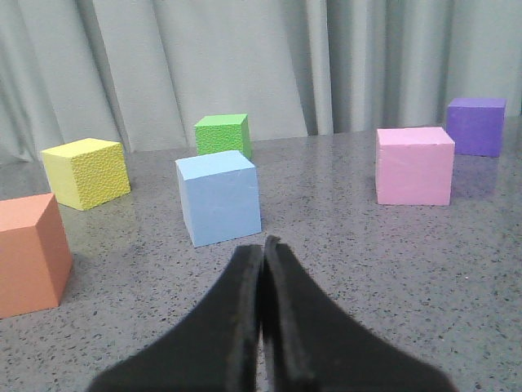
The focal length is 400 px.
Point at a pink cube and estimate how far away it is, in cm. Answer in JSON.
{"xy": [413, 163], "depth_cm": 36.0}
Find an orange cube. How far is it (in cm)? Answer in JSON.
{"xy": [35, 253], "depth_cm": 25.6}
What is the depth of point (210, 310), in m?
0.080
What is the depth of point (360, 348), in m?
0.067
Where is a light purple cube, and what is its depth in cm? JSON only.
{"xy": [475, 118], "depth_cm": 47.7}
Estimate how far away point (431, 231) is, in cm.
32.7
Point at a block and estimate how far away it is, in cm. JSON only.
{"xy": [86, 171], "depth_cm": 41.9}
